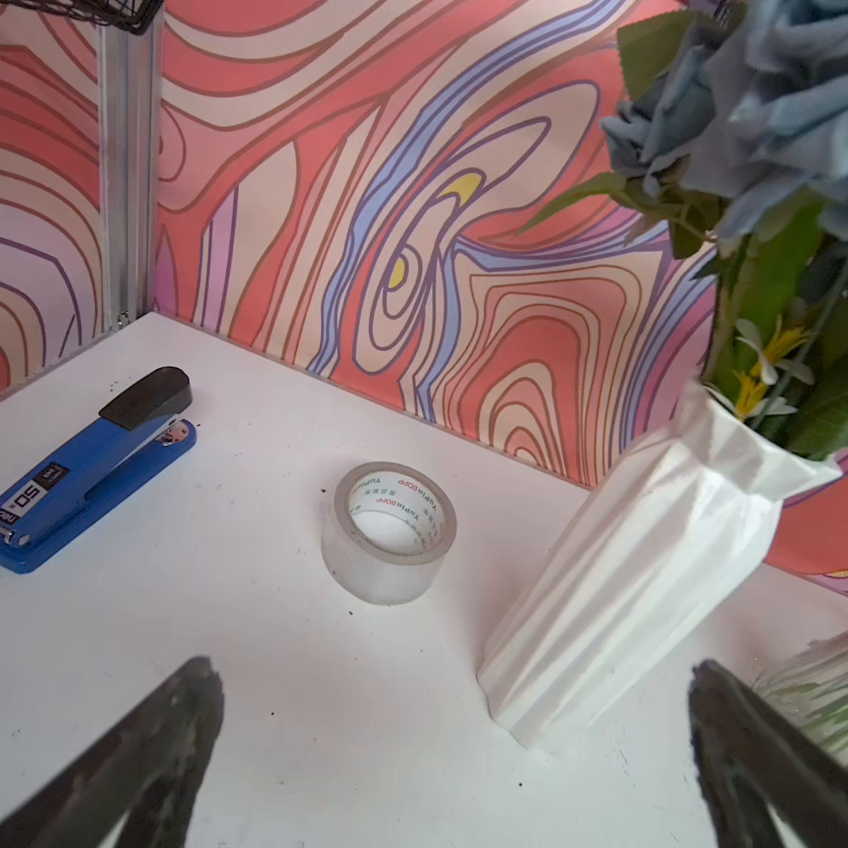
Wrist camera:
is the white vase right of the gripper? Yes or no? yes
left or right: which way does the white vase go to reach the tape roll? left
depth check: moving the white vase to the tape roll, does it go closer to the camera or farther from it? farther
